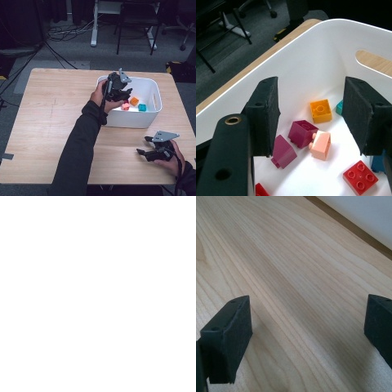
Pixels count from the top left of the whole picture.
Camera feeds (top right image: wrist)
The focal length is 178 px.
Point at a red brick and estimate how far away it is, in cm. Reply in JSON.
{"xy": [360, 176], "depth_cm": 22.8}
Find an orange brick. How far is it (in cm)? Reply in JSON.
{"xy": [321, 110], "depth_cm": 30.1}
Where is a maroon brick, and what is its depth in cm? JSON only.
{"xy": [302, 133], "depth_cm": 26.7}
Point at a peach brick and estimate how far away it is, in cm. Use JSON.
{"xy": [321, 145], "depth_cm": 24.8}
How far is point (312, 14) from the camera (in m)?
1.65
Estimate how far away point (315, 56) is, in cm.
25.8
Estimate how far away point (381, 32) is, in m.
0.20
